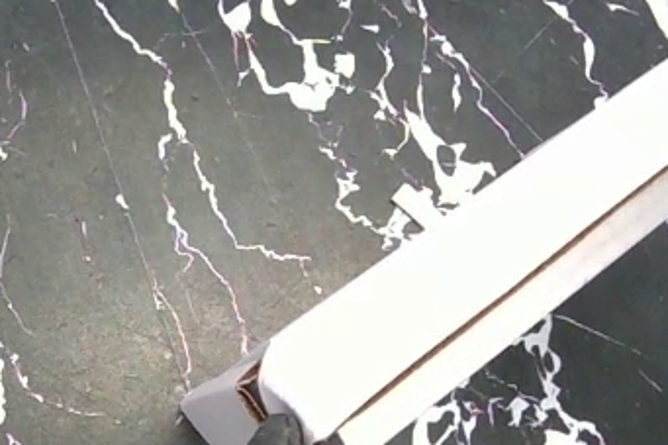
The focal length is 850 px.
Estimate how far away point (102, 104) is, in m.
0.233
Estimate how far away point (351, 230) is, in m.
0.244
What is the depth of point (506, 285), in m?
0.149
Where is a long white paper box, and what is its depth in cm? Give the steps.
Pixel: (400, 334)
Edge pixels: (473, 198), (552, 310)
Span in pixels = sqrt((552 - 473)^2 + (310 - 198)^2) = 137 px
Physical span ≈ 2.6 cm
Depth = focal length * physical span / span in pixels = 850 * 2.6 / 137 = 16.1 cm
